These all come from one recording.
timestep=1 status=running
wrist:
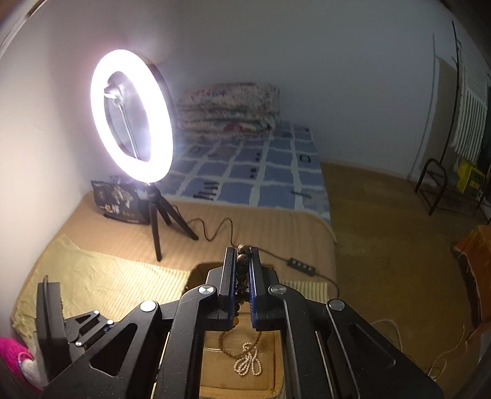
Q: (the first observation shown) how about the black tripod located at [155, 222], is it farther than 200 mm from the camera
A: yes
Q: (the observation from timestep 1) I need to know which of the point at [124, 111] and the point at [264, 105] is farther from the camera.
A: the point at [264, 105]
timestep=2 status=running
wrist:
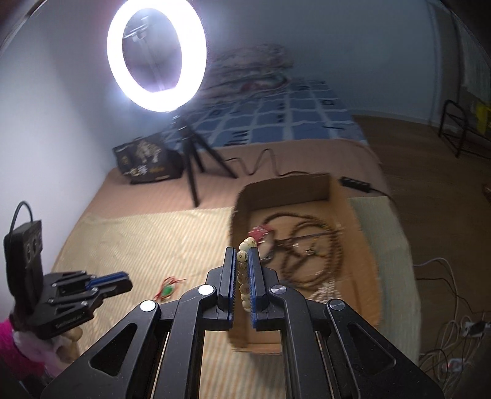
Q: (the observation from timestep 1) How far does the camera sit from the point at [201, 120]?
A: 1041 mm
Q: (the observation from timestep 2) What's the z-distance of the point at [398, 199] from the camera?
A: 639 mm
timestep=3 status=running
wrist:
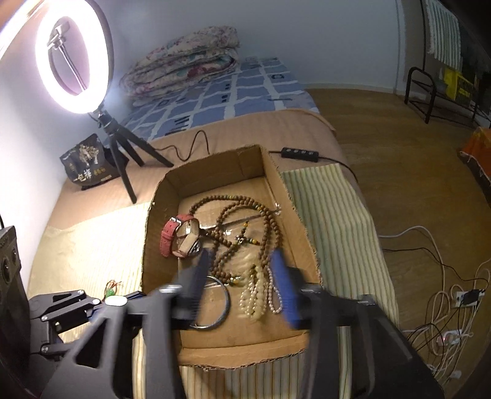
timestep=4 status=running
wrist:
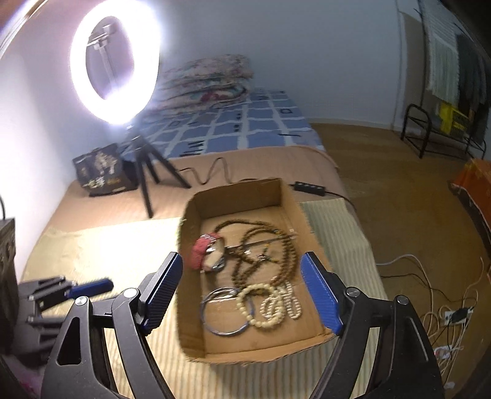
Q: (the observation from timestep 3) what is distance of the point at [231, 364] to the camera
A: 112 mm
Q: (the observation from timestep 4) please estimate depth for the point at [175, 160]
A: 560 mm
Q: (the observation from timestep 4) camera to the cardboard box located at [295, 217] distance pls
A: 283 mm
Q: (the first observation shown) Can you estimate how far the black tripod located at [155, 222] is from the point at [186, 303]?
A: 393 mm
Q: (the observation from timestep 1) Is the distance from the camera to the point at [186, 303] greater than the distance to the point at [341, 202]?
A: no
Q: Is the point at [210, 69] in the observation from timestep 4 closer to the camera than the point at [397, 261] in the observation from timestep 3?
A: no
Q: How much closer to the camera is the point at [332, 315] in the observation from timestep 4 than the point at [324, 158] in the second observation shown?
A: 365 mm
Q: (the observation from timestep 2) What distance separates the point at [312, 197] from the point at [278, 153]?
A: 197 mm
